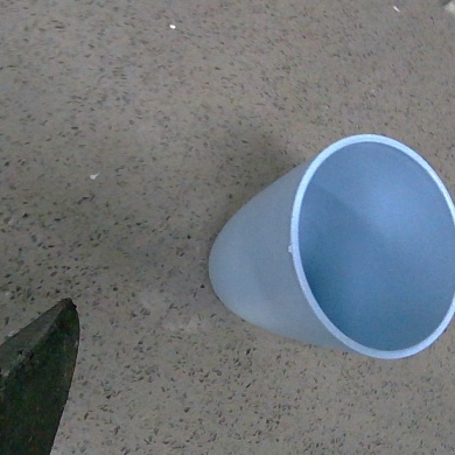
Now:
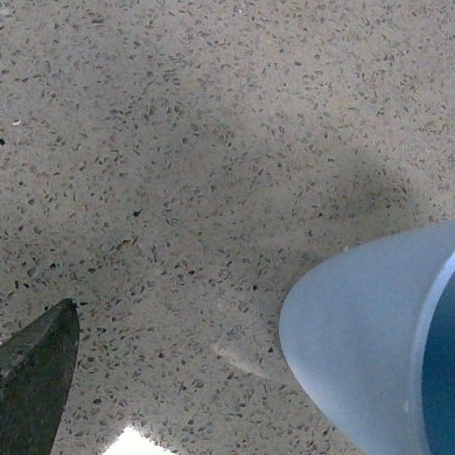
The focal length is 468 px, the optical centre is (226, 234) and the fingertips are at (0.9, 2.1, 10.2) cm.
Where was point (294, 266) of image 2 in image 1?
[219, 221]
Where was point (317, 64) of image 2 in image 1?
[232, 69]
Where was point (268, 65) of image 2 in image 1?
[195, 68]
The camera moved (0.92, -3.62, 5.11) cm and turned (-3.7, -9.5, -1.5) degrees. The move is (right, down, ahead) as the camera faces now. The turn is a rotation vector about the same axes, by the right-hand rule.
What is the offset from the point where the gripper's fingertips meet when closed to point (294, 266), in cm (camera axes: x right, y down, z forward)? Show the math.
In image 1: (219, 221)
Lens distortion: small
Without the rotation = (219, 221) rotated by (3.7, 9.5, 1.5) degrees = (298, 191)
Shift in y = 191 - 266 = -75 px
Pixels from centre = 191 - 234 = -43 px
Depth = (focal length * move down - pixels from centre * move ahead) / shift = (468 * (-3.62) - (-43) * 5.11) / (-75) = (-1694.16 - (-219.73)) / (-75) = -1474.43 / (-75) = 19.7 cm
Right of the camera = (x - centre x) * depth / focal length = (294 - 226) * 19.7 / 468 = 2.9 cm
Down from the camera = (y - centre y) * depth / focal length = (266 - 234) * 19.7 / 468 = 1.3 cm
Offset = (right, down, depth) - fingertips = (2.9, 1.3, 19.7) - (0.9, 2.1, 10.2) = (2.0, -0.8, 9.5) cm
Between the fingers? no
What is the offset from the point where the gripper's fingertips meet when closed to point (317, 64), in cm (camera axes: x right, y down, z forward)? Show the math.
In image 1: (232, 69)
Lens distortion: small
Without the rotation = (232, 69) rotated by (3.7, 9.5, 1.5) degrees = (317, 32)
Shift in y = 32 - 64 = -32 px
Pixels from centre = 32 - 234 = -202 px
Depth = (focal length * move down - pixels from centre * move ahead) / shift = (468 * (-3.62) - (-202) * 5.11) / (-32) = (-1694.16 - (-1032.22)) / (-32) = -661.94 / (-32) = 20.7 cm
Right of the camera = (x - centre x) * depth / focal length = (317 - 226) * 20.7 / 468 = 4.0 cm
Down from the camera = (y - centre y) * depth / focal length = (64 - 234) * 20.7 / 468 = -7.5 cm
Offset = (right, down, depth) - fingertips = (4.0, -7.5, 20.7) - (0.9, 2.1, 10.2) = (3.1, -9.6, 10.5) cm
Between the fingers? no
